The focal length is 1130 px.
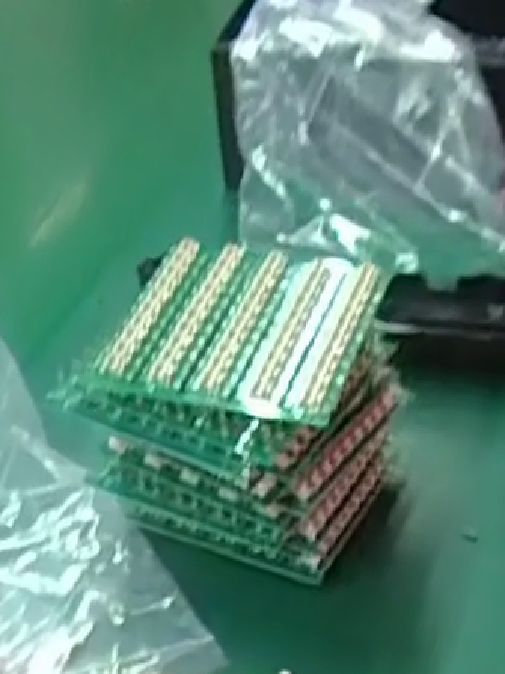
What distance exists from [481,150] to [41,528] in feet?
1.030

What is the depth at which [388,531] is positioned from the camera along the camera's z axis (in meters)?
0.464

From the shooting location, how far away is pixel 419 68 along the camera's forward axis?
0.637 meters

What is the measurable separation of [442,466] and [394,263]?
0.473ft

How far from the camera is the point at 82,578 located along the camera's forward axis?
0.442 m

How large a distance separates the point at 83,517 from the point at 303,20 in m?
0.332

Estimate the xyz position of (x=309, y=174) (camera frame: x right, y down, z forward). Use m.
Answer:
(0.032, -0.086, 0.624)

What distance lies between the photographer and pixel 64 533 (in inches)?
18.19

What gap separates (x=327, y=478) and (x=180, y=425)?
0.205ft

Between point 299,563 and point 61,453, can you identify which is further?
point 61,453

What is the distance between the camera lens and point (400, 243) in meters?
0.599

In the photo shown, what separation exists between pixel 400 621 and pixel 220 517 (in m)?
0.083

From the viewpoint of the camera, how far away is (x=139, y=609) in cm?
43.1

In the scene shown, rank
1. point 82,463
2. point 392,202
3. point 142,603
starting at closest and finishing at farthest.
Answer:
point 142,603 < point 82,463 < point 392,202

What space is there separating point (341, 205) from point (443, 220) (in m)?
0.055

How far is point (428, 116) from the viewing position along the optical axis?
2.052 feet

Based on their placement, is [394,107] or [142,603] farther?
[394,107]

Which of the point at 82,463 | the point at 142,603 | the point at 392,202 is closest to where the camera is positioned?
the point at 142,603

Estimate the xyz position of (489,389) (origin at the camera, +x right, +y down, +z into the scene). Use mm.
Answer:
(111, 25, 525)

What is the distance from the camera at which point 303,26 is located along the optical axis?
0.666m

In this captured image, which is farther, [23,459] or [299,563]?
[23,459]

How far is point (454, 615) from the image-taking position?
0.436 meters

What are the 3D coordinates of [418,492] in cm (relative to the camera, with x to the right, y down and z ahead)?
(7.2, 6.7, 48.0)
